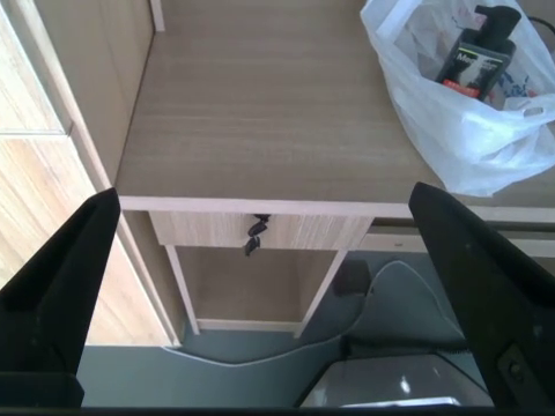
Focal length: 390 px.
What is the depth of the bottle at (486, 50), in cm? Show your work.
Physical size ≈ 6.0 cm
Edges: (460, 37), (509, 62)
Size in pixels = √((509 - 460)² + (62 - 37)²) = 55 px
Depth = focal length × physical size / size in pixels = 390 × 6.0 / 55 = 42.5 cm
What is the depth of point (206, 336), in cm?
103.9
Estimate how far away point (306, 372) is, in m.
0.987
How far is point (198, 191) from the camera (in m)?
0.435
